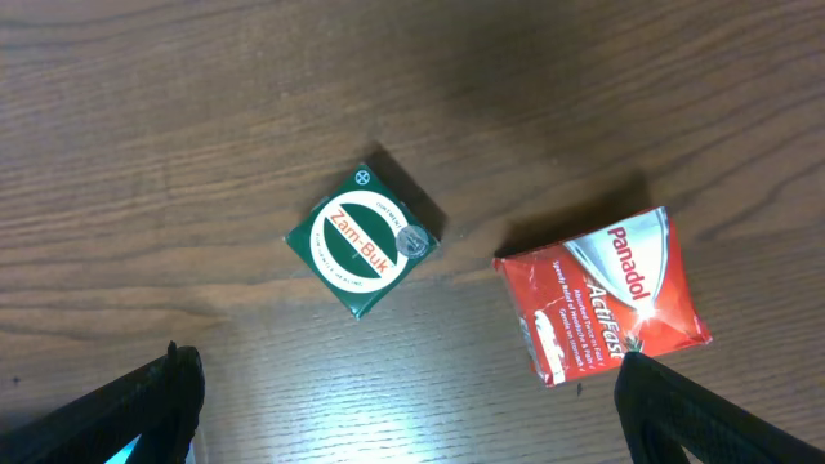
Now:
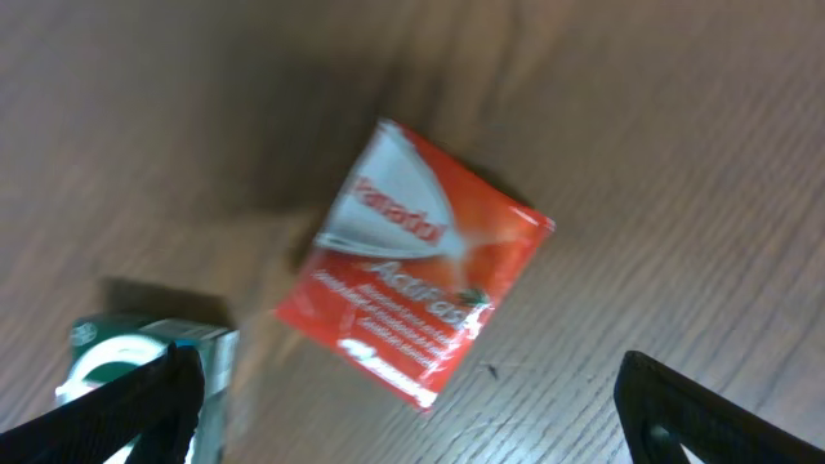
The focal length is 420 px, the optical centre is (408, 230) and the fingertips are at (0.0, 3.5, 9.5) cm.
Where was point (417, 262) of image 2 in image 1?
[617, 301]
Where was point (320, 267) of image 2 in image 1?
[558, 259]
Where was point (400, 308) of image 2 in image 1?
[586, 318]
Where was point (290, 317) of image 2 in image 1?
[512, 271]
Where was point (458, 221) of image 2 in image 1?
[658, 297]
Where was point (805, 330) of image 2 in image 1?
out of view
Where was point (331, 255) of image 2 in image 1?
[570, 258]
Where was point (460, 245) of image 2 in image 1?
[649, 311]
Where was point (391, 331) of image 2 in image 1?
[571, 327]
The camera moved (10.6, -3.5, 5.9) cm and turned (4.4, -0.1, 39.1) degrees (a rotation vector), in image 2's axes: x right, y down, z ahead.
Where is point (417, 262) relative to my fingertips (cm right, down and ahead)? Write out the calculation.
Match in image 1: (617, 301)
Lens distortion: small
Corrected for the turn = (617, 301) rotated by (-4.4, 0.1, -39.1) degrees = (627, 183)
Disparity in x = 627 - 417 = 210 px
Pixels from centre = 627 - 408 = 219 px
Depth = (focal length · move right - pixels from centre · move ahead) / disparity = (420 · 10.6 - 219 · 5.9) / 210 = (4452 - 1292.1) / 210 = 3159.9 / 210 = 15.0 cm
Right of the camera = (x - centre x) · depth / focal length = (417 - 408) · 15.0 / 420 = 0.3 cm
Down from the camera = (y - centre y) · depth / focal length = (262 - 230) · 15.0 / 420 = 1.1 cm
From the fingertips = (right, down, depth) - fingertips = (0.3, 1.1, 15.0) - (0.0, 3.5, 9.5) = (0.3, -2.4, 5.5) cm
Would closing now pinch that exact spot? no
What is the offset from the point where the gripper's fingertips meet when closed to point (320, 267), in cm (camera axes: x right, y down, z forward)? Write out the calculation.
Match in image 1: (558, 259)
Lens distortion: small
Corrected for the turn = (558, 259) rotated by (-4.4, 0.1, -39.1) degrees = (554, 187)
Disparity in x = 554 - 320 = 234 px
Pixels from centre = 554 - 408 = 146 px
Depth = (focal length · move right - pixels from centre · move ahead) / disparity = (420 · 10.6 - 146 · 5.9) / 234 = (4452 - 861.4) / 234 = 3590.6 / 234 = 15.3 cm
Right of the camera = (x - centre x) · depth / focal length = (320 - 408) · 15.3 / 420 = -3.2 cm
Down from the camera = (y - centre y) · depth / focal length = (267 - 230) · 15.3 / 420 = 1.3 cm
From the fingertips = (right, down, depth) - fingertips = (-3.2, 1.3, 15.3) - (0.0, 3.5, 9.5) = (-3.2, -2.2, 5.8) cm
Would closing now pinch that exact spot? no
